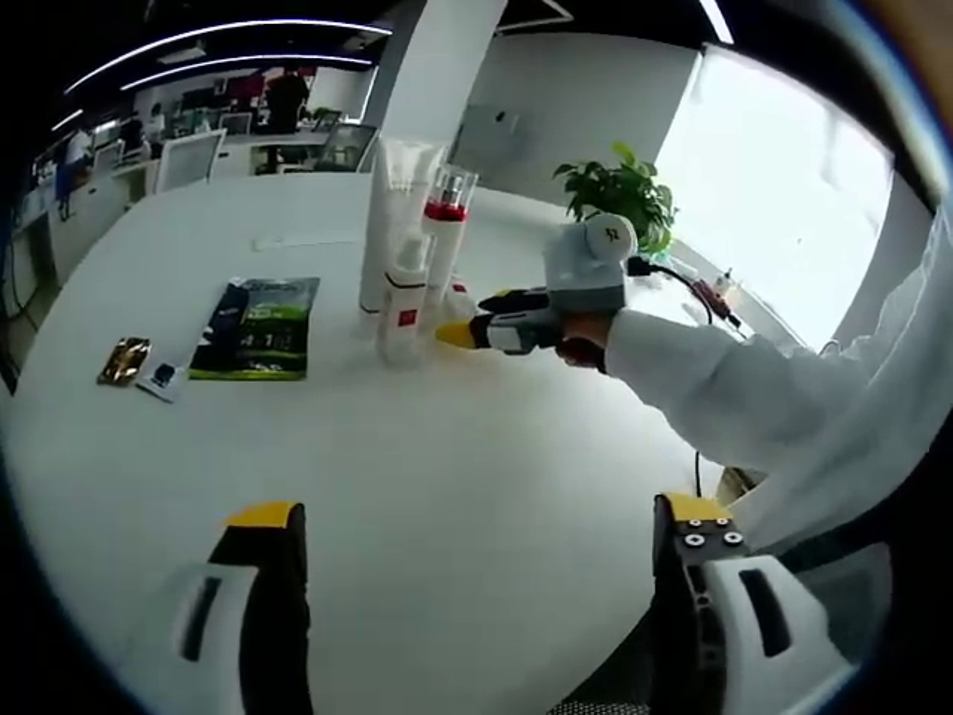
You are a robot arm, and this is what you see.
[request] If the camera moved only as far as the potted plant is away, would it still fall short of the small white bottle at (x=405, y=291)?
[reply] no
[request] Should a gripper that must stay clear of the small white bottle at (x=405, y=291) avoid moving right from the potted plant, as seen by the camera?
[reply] no
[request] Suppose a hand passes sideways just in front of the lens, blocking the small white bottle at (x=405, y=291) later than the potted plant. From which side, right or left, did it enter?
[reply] right
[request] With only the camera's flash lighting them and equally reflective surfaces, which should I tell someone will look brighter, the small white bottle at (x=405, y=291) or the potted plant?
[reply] the small white bottle
